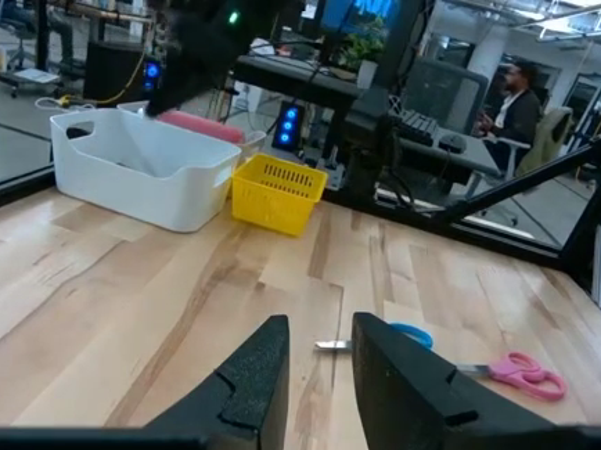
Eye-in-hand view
Relative to where the hand is now, is the white bin located at (117,168) left or right?
=> Left
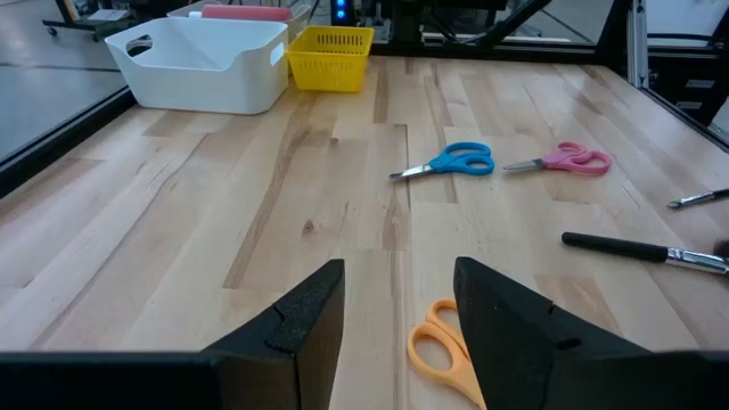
Relative to where the hand is now, is the orange scissors located at (459,376) left or right?
=> Right
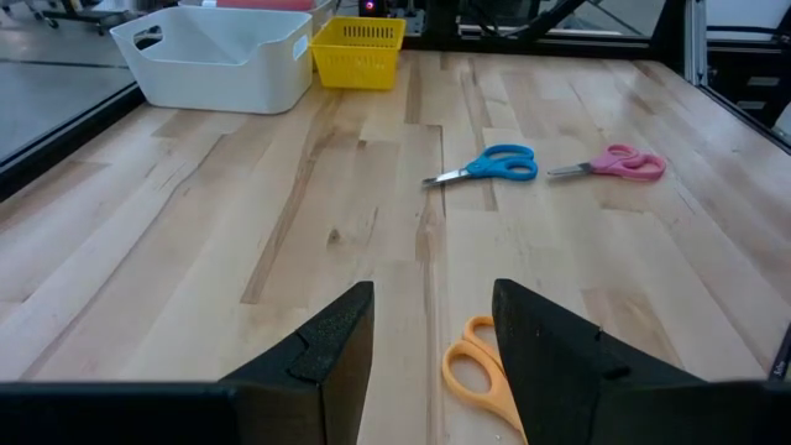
Relative to where the hand is now, is the orange scissors left or right?
=> Right
